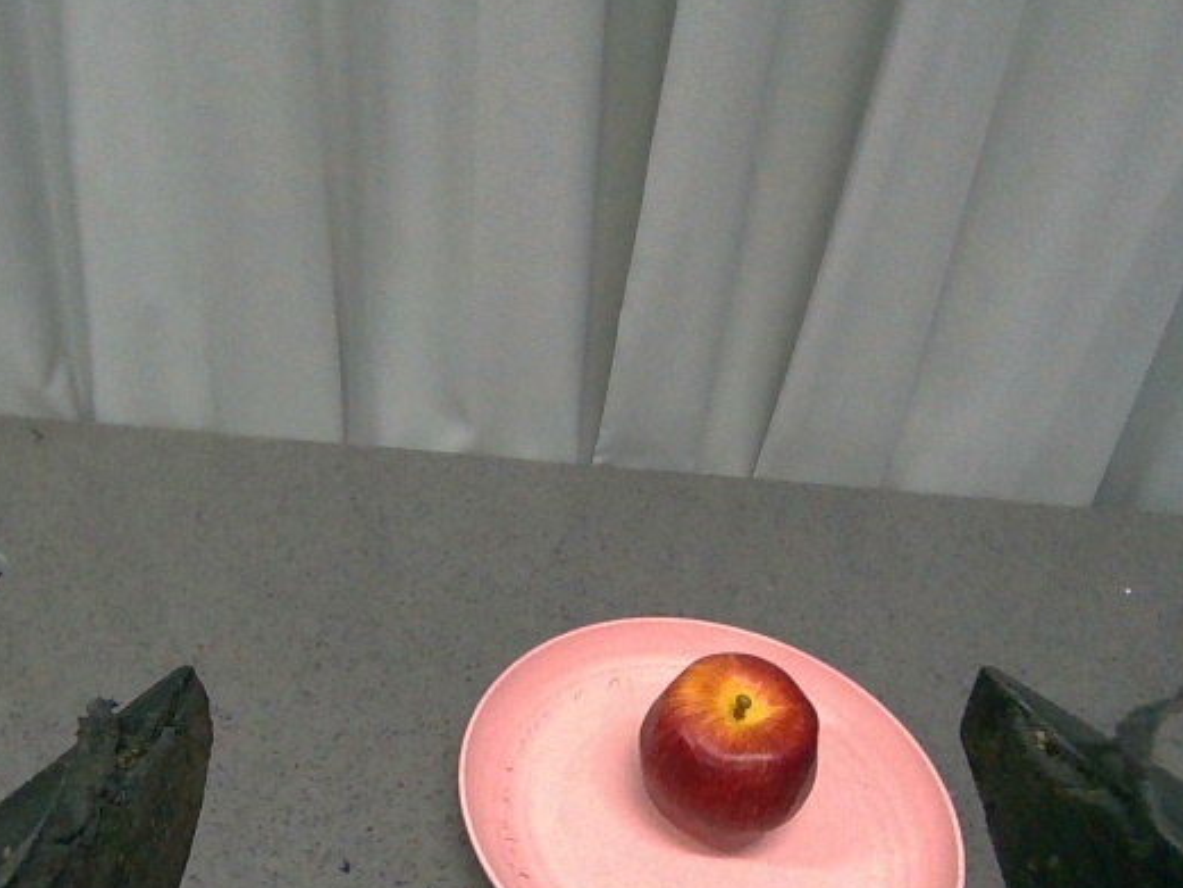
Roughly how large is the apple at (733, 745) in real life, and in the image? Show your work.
True size ~ 8.2 cm
Edge pixels: (664, 816), (795, 684)
Size in the image = sqrt((795 - 664)**2 + (816 - 684)**2) = 186 px
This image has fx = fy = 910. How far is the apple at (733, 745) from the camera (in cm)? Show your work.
Depth = focal length * true size / size in the image = 910 * 8.2 / 186 = 40.1 cm
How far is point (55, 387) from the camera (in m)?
0.754
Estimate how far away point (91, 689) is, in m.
0.491
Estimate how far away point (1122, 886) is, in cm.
7.7
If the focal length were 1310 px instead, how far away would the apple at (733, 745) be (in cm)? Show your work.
Depth = focal length * true size / size in the image = 1310 * 8.2 / 186 = 57.8 cm
